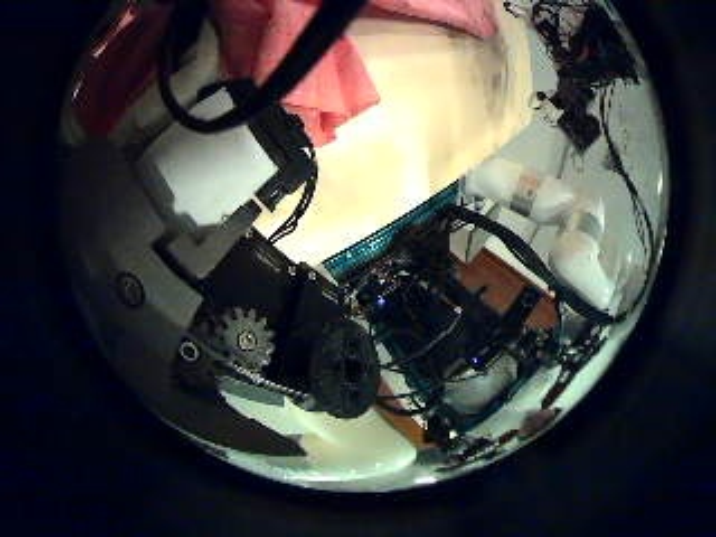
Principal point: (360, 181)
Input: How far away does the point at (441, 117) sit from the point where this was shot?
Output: 198 mm
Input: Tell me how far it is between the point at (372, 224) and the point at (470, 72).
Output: 263 mm
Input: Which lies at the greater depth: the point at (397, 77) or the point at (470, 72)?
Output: the point at (470, 72)
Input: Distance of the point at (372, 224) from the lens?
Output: 212 mm
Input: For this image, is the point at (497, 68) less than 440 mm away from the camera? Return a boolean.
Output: true
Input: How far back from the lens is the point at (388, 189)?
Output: 200 mm
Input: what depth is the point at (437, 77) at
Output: 172 mm
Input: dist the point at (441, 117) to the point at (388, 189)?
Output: 117 mm
